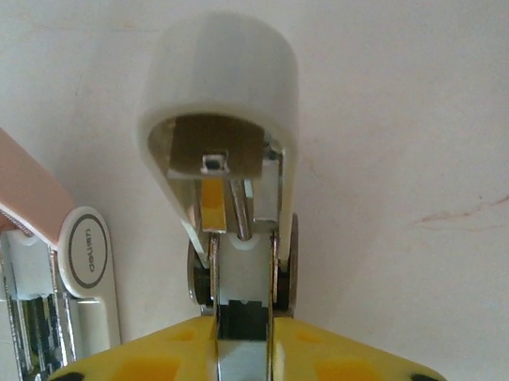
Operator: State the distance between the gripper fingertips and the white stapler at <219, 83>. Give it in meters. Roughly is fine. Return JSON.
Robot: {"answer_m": 0.07}
